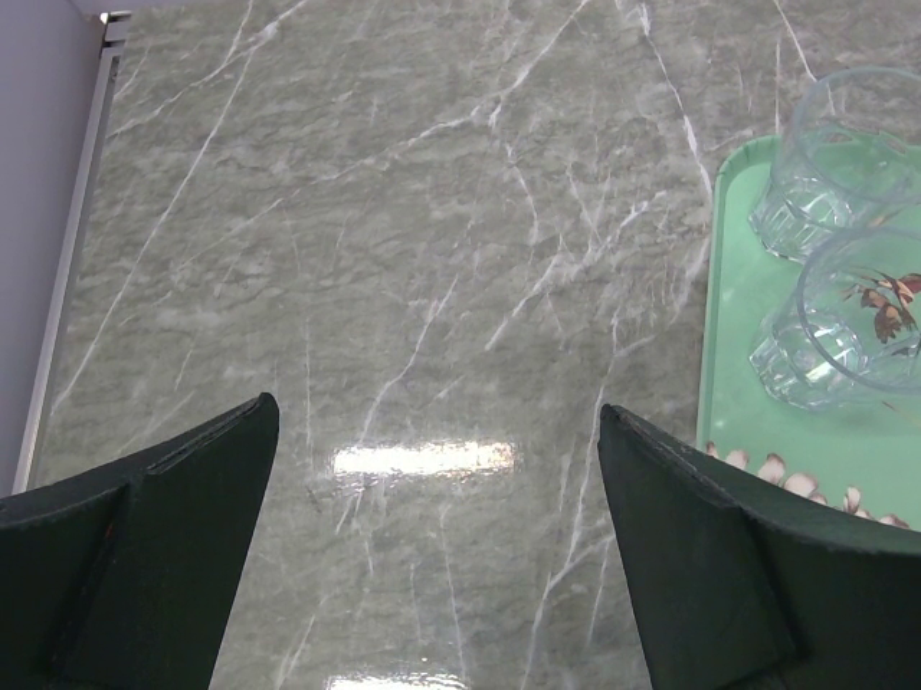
**Is the mint-green tray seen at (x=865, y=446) inside 720 mm of the manipulator's finger tips?**
Yep.

